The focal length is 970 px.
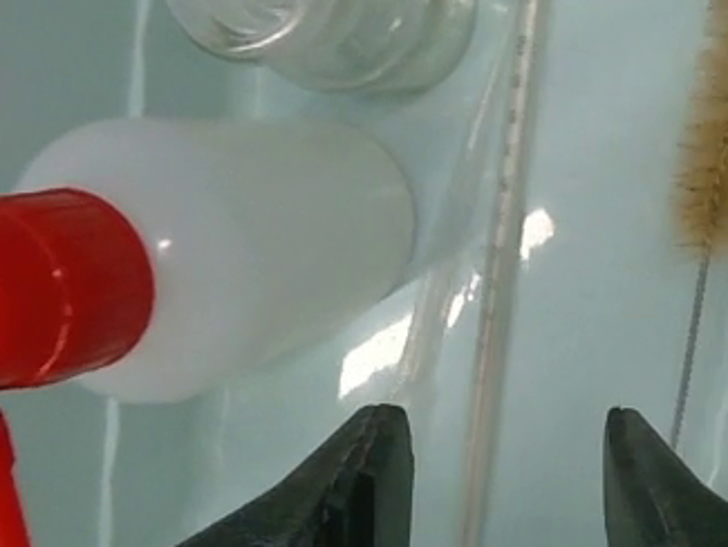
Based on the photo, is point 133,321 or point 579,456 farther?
point 579,456

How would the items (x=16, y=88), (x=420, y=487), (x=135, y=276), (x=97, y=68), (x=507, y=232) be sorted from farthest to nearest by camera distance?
(x=420, y=487) > (x=507, y=232) > (x=97, y=68) > (x=16, y=88) > (x=135, y=276)

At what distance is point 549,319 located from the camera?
273mm

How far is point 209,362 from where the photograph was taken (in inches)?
8.11

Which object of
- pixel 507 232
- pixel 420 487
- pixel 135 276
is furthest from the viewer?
pixel 420 487

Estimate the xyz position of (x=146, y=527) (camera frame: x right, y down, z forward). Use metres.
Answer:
(-0.064, 0.078, 0.309)

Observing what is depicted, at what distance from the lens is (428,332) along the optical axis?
0.29 meters

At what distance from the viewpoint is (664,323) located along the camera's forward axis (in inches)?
10.22

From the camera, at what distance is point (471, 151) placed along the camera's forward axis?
10.83 inches

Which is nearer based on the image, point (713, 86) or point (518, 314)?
point (713, 86)

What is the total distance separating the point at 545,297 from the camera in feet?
0.90

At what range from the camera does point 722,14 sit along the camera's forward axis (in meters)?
0.24

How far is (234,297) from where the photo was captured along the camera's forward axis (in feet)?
0.67

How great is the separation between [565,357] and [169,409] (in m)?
0.12

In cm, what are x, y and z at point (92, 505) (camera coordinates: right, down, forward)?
(-7.4, 6.6, 28.9)

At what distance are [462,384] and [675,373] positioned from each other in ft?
0.21

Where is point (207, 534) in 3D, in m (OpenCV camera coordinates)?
(-0.015, 0.026, 0.099)

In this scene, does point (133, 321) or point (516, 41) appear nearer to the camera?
point (133, 321)

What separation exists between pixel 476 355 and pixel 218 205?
0.361 ft

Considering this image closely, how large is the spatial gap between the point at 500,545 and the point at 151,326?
0.479 feet

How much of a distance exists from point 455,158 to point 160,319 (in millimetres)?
115

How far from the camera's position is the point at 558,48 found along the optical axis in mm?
260

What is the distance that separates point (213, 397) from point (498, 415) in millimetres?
92
